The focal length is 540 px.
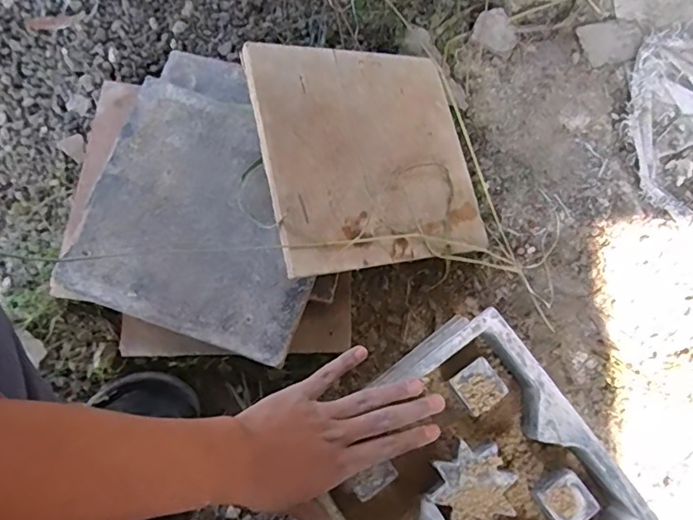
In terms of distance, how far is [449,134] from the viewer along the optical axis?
0.635 metres

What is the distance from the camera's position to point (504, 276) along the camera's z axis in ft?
2.094

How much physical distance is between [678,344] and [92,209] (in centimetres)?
66.5

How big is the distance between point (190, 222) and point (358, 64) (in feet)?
0.831

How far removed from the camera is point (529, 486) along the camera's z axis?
19.13 inches

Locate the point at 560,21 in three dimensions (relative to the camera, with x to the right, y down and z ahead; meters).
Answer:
(0.275, -0.306, 0.691)

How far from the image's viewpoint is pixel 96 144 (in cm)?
60.8

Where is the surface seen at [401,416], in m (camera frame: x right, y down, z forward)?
(0.046, 0.132, 0.458)

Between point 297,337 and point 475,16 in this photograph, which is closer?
point 297,337

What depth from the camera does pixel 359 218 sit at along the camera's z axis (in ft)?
1.807

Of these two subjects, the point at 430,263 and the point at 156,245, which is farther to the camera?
the point at 430,263

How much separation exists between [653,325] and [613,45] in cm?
35.4

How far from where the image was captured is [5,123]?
2.090ft

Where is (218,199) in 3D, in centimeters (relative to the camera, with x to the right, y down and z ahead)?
(-13.5, -6.4, 56.6)

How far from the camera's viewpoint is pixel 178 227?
0.560 meters

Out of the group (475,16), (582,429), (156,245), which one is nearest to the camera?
(582,429)

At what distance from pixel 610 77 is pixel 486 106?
0.541 feet

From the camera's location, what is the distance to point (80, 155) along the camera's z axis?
0.631 m

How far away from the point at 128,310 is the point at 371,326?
25.9cm

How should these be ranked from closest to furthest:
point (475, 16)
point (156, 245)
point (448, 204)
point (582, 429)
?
point (582, 429), point (156, 245), point (448, 204), point (475, 16)

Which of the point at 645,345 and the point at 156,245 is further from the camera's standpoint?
the point at 645,345

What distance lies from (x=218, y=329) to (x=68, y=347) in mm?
177

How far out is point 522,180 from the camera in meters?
0.658
